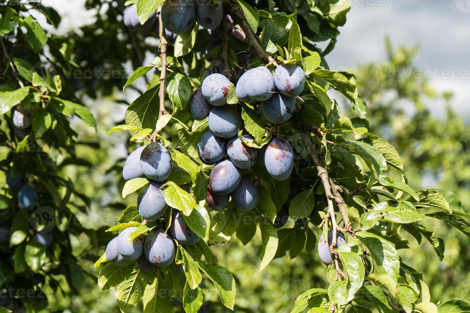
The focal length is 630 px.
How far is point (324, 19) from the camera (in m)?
0.834
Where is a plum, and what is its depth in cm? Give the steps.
Pixel: (279, 158)
Opposite edges: (277, 137), (280, 179)
Apparent span = √((280 − 277)² + (179 − 137)²) = 42 px
Physical span ≈ 4.4 cm
Depth = focal length × physical span / apparent span = 630 × 4.4 / 42 = 66.0 cm
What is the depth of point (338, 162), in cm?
73.0
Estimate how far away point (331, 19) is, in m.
0.828
